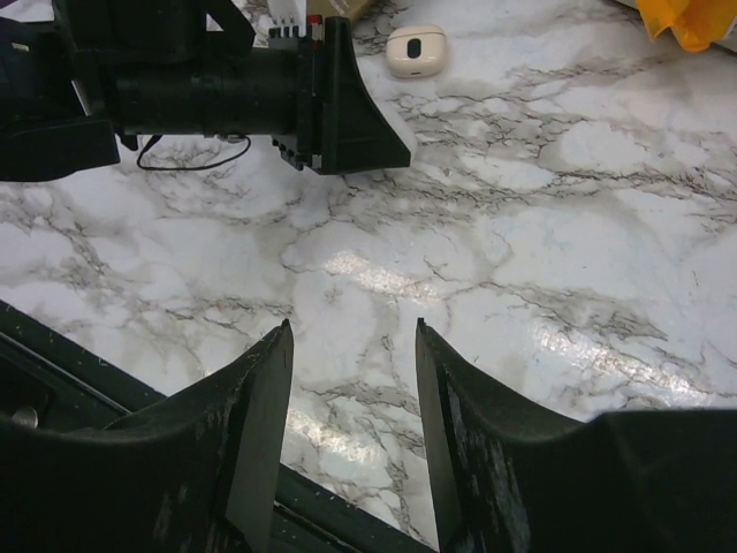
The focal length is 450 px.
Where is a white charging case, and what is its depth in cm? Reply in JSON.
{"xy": [416, 48], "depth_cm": 38.8}
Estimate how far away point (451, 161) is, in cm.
38.4
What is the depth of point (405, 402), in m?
0.352
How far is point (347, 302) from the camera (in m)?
0.379
